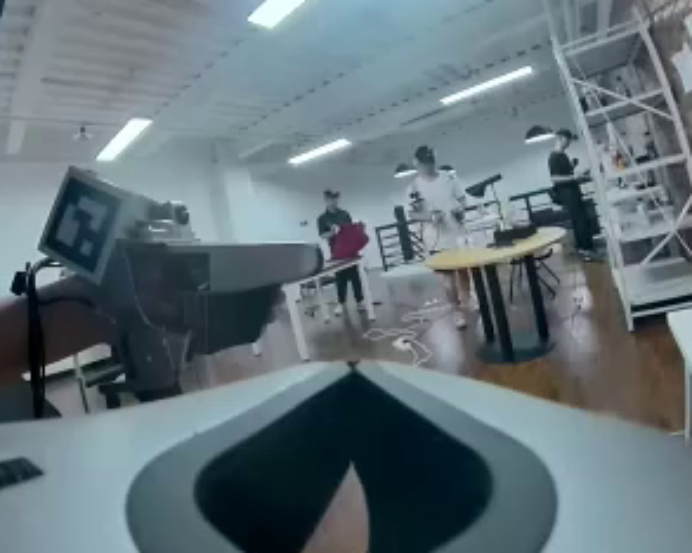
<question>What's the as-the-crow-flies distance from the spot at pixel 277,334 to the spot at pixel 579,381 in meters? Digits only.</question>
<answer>3.07</answer>
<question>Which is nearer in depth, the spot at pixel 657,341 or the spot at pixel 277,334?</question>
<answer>spot at pixel 657,341</answer>
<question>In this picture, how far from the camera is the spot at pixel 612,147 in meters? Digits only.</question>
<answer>1.83</answer>
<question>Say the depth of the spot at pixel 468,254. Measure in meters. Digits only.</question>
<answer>2.24</answer>
